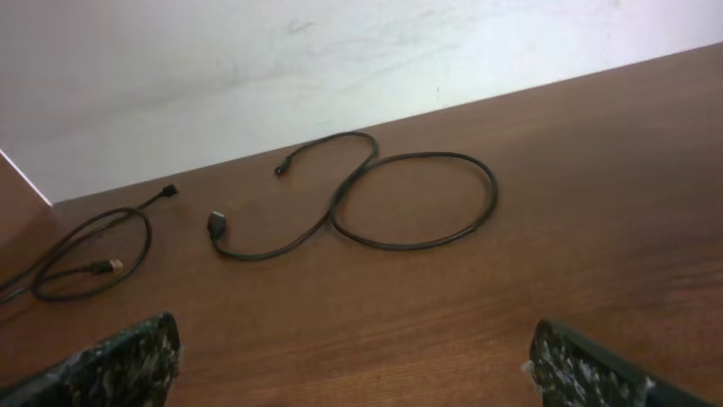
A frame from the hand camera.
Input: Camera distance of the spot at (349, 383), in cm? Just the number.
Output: 25.0
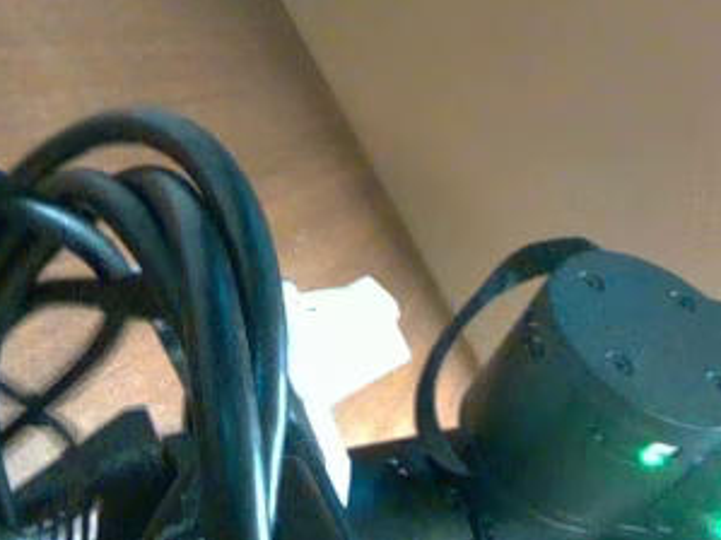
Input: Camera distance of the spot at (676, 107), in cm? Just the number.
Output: 85.8
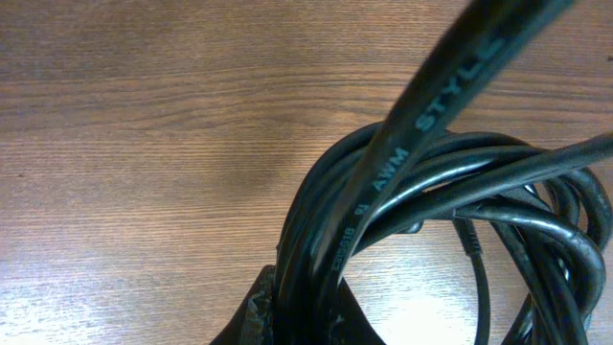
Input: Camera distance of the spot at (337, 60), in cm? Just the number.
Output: 22.3
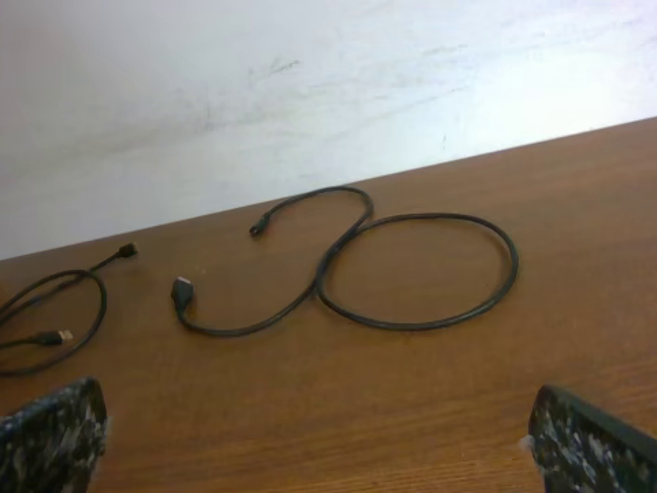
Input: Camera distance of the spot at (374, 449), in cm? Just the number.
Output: 27.0
